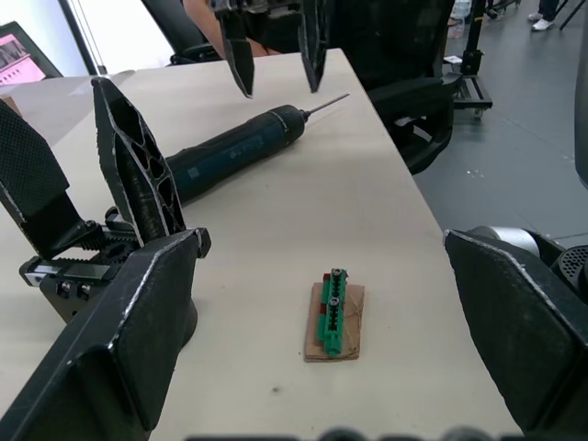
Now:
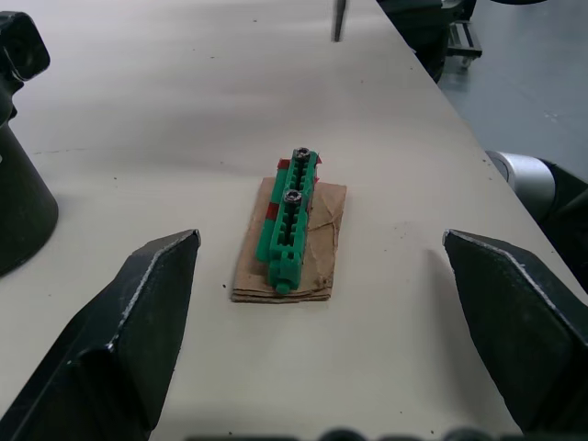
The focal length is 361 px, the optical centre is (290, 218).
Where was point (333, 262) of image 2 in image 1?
[359, 336]
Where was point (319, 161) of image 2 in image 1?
[347, 275]
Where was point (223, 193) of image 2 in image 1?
[291, 294]
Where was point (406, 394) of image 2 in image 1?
[401, 408]
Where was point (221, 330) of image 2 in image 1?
[302, 378]
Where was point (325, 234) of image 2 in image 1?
[353, 320]
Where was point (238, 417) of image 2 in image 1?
[316, 422]
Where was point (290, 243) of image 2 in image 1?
[335, 329]
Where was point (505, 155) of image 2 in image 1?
[495, 228]
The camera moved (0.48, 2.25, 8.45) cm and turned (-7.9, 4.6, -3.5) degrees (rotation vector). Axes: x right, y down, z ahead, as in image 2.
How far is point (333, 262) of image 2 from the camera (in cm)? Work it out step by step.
Match in image 1: (359, 336)
Lens distortion: small
Without the rotation = (359, 336) rotated by (7.9, -4.6, 3.5) degrees = (322, 285)
Shift in y = 285 − 262 = 23 px
Pixels from centre = 285 − 218 = 67 px
Depth = (focal length × move down − pixels from centre × move ahead) ÷ shift = (361 × 2.25 − 67 × 8.45) ÷ 23 = (812.25 − 566.15) ÷ 23 = 246.1 ÷ 23 = 10.7 cm
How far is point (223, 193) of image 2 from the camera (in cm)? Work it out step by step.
Match in image 1: (291, 294)
Lens distortion: small
Without the rotation = (291, 294) rotated by (7.9, -4.6, 3.5) degrees = (259, 242)
Shift in y = 242 − 193 = 49 px
Pixels from centre = 242 − 218 = 24 px
Depth = (focal length × move down − pixels from centre × move ahead) ÷ shift = (361 × 2.25 − 24 × 8.45) ÷ 49 = (812.25 − 202.8) ÷ 49 = 609.45 ÷ 49 = 12.4 cm
